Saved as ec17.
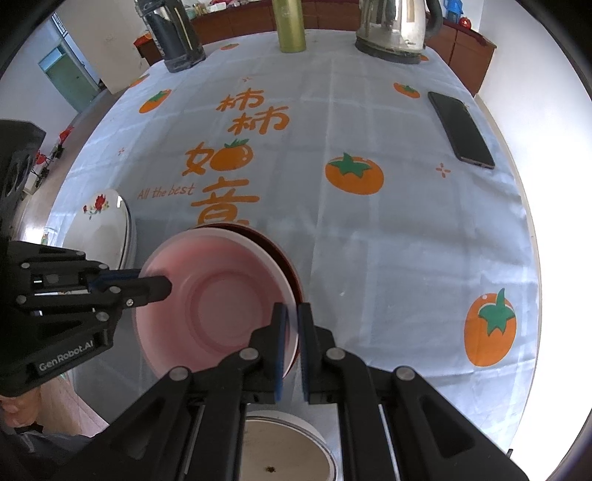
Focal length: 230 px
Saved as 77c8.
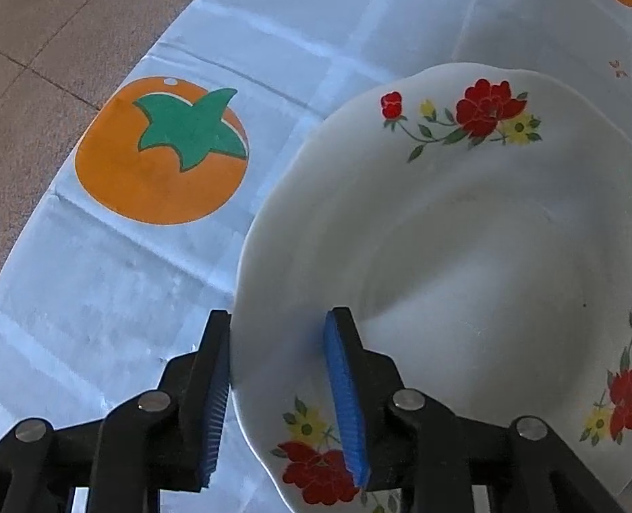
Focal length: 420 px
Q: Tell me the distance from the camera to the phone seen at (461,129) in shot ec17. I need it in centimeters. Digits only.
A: 22.9
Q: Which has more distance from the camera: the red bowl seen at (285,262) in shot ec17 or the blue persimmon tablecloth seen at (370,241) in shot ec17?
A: blue persimmon tablecloth
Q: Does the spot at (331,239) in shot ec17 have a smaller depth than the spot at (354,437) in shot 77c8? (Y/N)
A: N.
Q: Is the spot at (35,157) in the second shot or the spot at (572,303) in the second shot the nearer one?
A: spot at (572,303) in the second shot
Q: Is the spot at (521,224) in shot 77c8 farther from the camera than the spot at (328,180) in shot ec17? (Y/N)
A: N.
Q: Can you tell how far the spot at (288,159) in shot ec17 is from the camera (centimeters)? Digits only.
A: 24.5
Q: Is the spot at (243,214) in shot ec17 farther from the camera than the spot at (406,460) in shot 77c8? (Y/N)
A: Y.
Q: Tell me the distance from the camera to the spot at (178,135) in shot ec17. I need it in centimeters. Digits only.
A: 29.5
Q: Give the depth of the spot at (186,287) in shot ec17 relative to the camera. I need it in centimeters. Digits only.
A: 16.9
